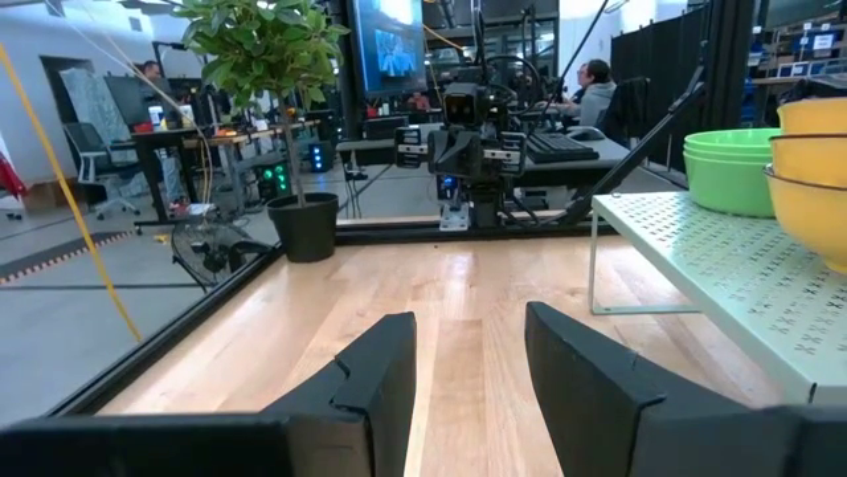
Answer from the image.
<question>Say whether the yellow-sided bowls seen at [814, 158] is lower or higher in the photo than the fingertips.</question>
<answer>higher</answer>
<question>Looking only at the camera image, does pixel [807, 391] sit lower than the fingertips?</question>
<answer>yes</answer>
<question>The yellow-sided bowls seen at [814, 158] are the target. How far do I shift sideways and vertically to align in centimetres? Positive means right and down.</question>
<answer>(18.8, -2.2)</answer>
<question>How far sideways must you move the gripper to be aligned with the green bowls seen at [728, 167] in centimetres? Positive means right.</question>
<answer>23.0</answer>
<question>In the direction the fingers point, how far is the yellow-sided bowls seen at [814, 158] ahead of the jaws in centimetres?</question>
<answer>12.4</answer>
